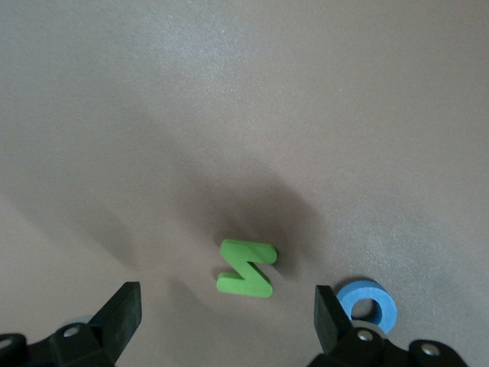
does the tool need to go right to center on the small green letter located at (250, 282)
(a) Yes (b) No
(a) Yes
